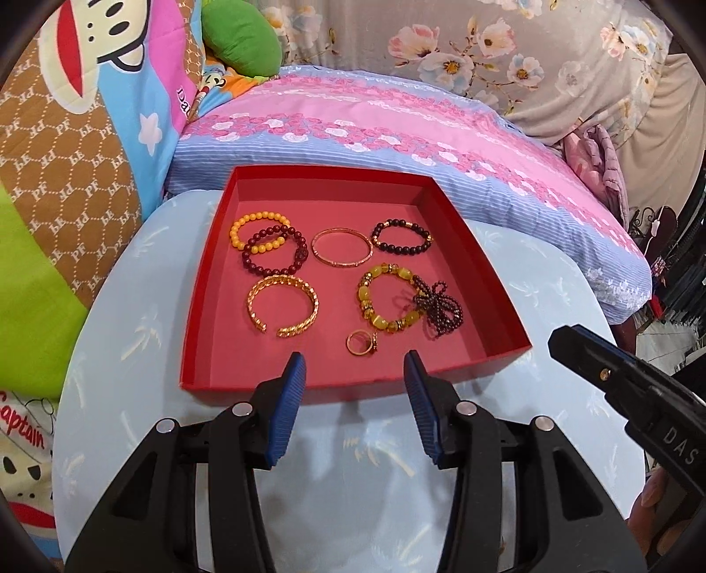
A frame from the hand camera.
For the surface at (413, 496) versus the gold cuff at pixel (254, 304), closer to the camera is the surface at (413, 496).
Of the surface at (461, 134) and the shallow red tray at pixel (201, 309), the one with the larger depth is the surface at (461, 134).
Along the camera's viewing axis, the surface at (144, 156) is 23 cm out.
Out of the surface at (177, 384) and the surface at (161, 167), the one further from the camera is the surface at (161, 167).
